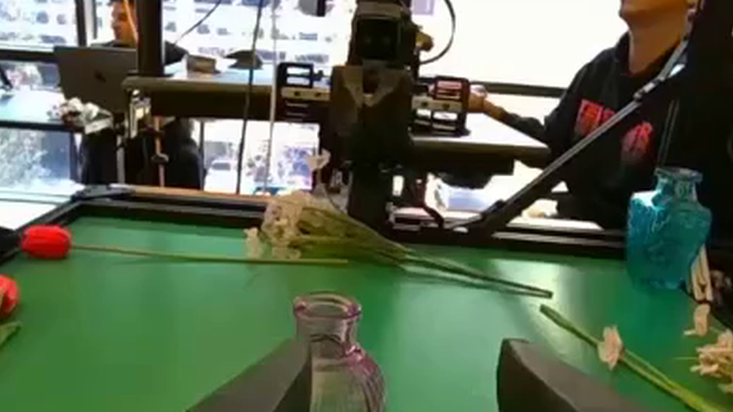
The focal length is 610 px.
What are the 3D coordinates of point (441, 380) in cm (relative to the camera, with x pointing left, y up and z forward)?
(-5.7, -13.3, 45.6)

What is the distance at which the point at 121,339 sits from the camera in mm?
472

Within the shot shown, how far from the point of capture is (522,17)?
3042 mm

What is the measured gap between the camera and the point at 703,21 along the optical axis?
694 mm

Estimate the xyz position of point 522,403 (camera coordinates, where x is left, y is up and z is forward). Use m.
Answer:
(-0.024, -0.030, 0.091)

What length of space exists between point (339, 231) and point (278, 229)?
0.231ft

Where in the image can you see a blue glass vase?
(669, 223)

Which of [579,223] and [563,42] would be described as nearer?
[579,223]

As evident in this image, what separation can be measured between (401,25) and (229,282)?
0.967 ft

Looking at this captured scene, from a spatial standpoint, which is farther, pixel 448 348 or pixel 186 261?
pixel 186 261

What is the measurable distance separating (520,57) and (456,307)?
270.1 centimetres

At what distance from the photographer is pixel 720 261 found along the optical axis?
0.746 m

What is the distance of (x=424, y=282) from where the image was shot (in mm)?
648

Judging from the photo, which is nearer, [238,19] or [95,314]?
[95,314]

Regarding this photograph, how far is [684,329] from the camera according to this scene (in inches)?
23.18

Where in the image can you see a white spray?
[293, 225]

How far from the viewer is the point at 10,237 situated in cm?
61.8

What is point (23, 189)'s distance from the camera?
2.996 m

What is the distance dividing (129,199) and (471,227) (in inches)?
17.49
